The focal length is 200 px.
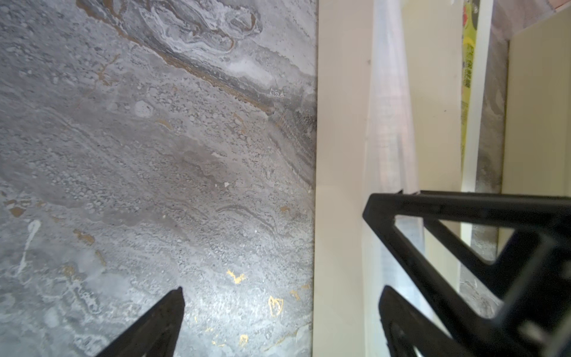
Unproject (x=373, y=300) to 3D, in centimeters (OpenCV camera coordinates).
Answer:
(6.4, 7.5, 13.7)

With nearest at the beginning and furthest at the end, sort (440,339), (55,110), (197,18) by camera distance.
(440,339) < (55,110) < (197,18)

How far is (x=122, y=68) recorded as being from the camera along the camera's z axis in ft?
0.415

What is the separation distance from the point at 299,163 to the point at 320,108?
0.050m

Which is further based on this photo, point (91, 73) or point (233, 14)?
point (233, 14)

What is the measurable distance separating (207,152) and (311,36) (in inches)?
5.19

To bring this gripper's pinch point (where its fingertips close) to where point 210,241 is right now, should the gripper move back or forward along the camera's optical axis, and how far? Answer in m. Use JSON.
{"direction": "forward", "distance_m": 0.051}

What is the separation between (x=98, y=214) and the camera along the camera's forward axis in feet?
0.401

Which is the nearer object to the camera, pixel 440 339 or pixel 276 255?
pixel 440 339

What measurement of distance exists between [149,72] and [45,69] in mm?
51

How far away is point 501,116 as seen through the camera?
0.289 m

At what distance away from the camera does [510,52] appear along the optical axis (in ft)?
0.973

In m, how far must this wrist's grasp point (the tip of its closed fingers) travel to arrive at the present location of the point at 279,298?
0.081

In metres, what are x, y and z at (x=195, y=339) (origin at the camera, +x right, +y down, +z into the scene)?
(-0.060, 0.104, 0.143)

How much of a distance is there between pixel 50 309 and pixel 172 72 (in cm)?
15.2

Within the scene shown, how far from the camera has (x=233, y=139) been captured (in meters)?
0.152

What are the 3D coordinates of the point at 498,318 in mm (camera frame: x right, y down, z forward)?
(63, 37, 58)

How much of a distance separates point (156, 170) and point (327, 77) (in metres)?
0.150

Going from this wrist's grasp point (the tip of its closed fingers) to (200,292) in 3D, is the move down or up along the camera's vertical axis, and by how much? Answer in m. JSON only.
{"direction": "down", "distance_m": 0.023}

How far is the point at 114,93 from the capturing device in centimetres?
12.5

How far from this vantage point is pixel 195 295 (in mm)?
142

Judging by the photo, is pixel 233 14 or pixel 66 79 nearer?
pixel 66 79

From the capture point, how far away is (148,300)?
13.2 cm

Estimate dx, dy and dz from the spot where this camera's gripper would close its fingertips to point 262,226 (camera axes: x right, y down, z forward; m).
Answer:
(-0.015, -0.018, 0.065)

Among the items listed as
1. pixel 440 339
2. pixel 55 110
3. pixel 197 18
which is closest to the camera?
pixel 440 339

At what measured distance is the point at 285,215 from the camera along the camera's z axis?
167 mm

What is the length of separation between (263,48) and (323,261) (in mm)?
170
